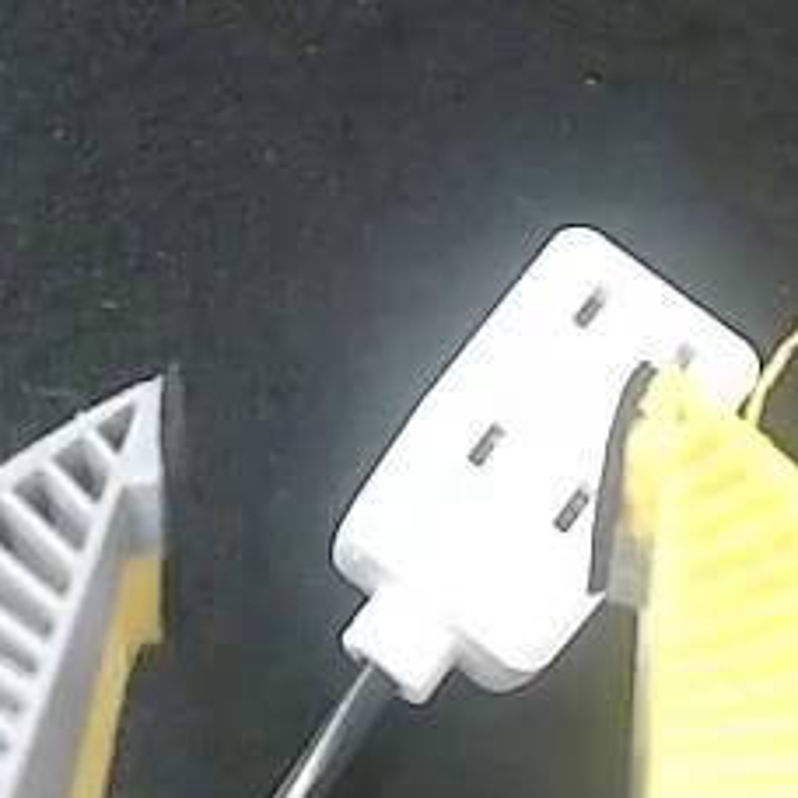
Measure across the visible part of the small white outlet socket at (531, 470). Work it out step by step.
Actual size ≈ 5.5 cm
Opposite edges: (387, 680), (664, 280)
Size in pixels = √((664 - 387)² + (680 - 280)²) = 487 px
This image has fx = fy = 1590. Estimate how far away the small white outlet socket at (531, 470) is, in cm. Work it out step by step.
Depth = focal length × actual size / size in pixels = 1590 × 5.5 / 487 = 18.0 cm
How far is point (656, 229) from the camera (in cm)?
22.7
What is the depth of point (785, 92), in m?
0.243
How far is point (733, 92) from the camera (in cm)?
24.2
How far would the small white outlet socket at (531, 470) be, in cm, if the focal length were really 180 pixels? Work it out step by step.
Depth = focal length × actual size / size in pixels = 180 × 5.5 / 487 = 2.0 cm
